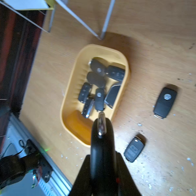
the black car key at pixel [134, 150] camera range:
27.7 cm
the spot at pixel [135, 66] camera range:
29.6 cm
the spot at pixel [48, 154] camera range:
47.9 cm
